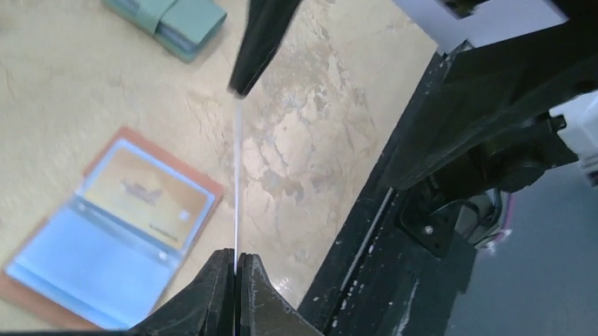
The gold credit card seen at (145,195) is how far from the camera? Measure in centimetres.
Somewhere near 30.6 cm.
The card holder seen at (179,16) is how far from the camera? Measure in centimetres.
Somewhere near 36.0 cm.
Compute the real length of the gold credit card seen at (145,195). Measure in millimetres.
About 88 mm.
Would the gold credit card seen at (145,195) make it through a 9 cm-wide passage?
Yes.
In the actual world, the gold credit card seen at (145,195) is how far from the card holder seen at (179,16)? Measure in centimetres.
I'd say 18.1 cm.
